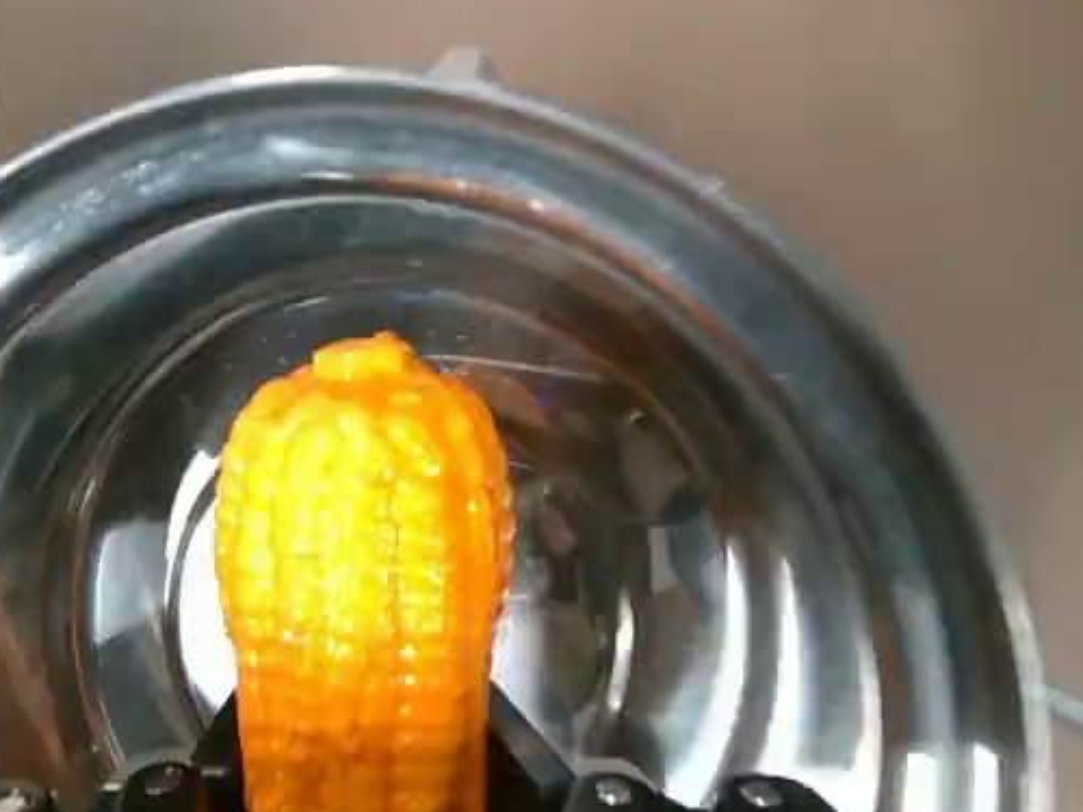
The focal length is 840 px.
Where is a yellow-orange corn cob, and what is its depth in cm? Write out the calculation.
Pixel: (362, 514)
Edge pixels: (230, 630), (492, 630)
Apparent span = 492 - 230 = 262 px
True span ≈ 3.9 cm
Distance from the camera = focal length · true span / apparent span = 840 · 3.9 / 262 = 12.5 cm
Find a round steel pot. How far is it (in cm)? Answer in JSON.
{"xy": [765, 585], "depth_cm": 17.8}
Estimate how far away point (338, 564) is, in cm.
11.9
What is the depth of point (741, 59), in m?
0.258
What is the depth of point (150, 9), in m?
0.285
